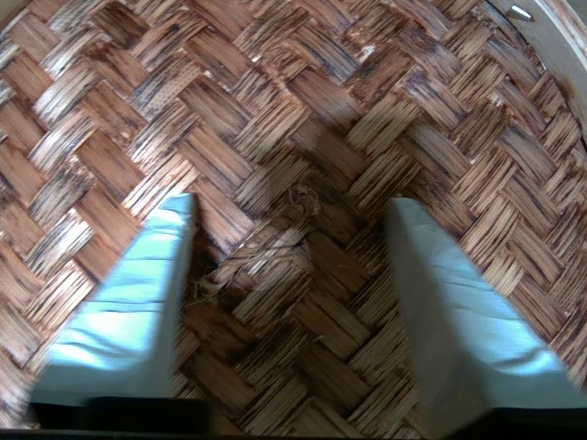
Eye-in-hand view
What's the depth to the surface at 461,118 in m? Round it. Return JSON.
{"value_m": 0.15}

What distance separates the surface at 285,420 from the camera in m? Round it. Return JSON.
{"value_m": 0.14}

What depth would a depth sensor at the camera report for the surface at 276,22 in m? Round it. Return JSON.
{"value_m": 0.15}

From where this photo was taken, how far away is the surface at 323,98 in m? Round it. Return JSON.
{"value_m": 0.15}

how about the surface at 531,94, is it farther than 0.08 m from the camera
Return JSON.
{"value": true}

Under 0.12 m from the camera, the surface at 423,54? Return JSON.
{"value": false}

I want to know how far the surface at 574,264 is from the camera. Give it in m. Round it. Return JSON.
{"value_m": 0.15}

